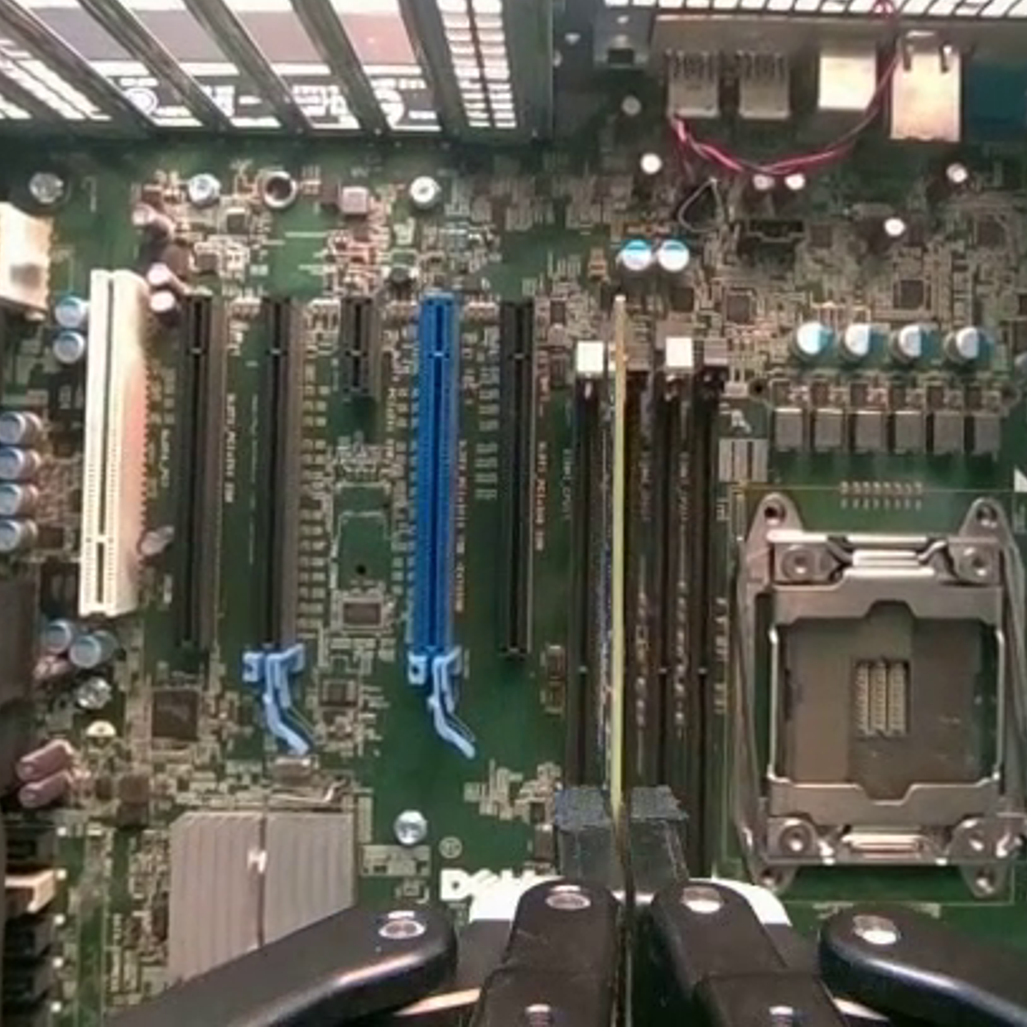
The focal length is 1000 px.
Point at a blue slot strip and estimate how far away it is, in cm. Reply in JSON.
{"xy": [432, 654], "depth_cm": 24.8}
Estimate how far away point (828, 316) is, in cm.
26.3
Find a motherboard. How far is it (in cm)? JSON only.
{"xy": [450, 485], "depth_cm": 25.3}
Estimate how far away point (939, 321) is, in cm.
26.3
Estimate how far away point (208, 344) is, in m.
0.251
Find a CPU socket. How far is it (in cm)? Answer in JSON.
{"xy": [869, 637], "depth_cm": 25.6}
